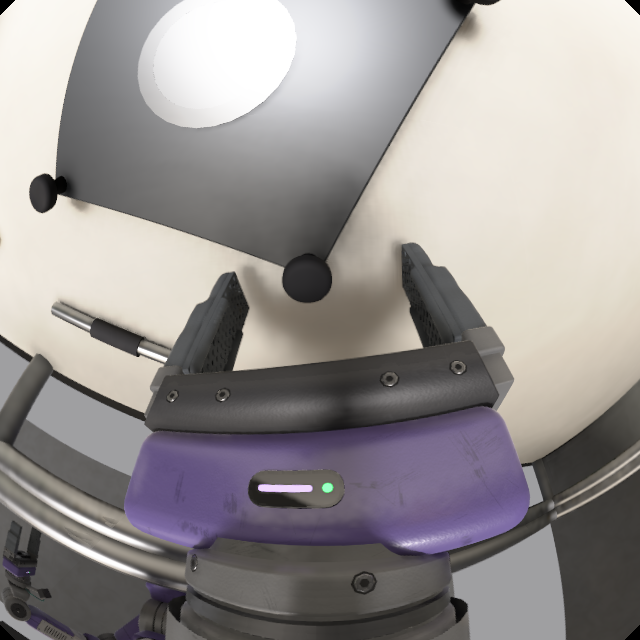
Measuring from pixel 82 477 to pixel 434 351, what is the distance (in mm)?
6811

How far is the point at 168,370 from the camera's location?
89 millimetres

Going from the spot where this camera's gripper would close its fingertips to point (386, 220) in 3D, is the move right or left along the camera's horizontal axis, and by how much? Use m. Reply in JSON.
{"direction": "right", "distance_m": 0.043}

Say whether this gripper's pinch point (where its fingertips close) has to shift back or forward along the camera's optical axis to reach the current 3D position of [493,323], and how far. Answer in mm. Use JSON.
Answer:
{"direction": "forward", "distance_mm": 63}

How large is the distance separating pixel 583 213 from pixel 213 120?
11.18 inches

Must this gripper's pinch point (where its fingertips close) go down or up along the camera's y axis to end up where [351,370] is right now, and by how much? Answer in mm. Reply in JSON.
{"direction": "down", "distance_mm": 37}

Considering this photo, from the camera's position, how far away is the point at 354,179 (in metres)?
0.130

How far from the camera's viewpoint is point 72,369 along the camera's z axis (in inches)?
10.79

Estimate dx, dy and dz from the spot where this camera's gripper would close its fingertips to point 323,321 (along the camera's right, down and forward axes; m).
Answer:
(0.003, 0.026, 0.061)

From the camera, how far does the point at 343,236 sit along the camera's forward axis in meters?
0.166

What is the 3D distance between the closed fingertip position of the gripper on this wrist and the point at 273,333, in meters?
0.087

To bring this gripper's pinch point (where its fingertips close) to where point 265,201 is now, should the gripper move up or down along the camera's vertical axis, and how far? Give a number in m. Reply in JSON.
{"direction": "up", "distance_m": 0.042}

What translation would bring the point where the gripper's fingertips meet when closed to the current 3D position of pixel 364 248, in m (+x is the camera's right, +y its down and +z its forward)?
(0.030, -0.023, 0.020)

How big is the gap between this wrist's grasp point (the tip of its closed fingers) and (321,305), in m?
0.053

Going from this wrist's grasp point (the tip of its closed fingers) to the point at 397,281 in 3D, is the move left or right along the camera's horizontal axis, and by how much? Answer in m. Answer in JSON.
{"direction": "right", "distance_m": 0.057}

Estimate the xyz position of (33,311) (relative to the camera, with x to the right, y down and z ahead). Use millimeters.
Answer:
(-374, -11, 202)

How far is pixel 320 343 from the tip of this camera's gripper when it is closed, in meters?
0.089

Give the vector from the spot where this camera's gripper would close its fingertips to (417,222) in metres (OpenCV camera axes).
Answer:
(0.064, -0.039, 0.007)

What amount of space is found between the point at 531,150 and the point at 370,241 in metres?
0.139

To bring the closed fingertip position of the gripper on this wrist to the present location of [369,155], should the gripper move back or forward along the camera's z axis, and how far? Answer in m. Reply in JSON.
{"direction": "back", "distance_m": 0.031}
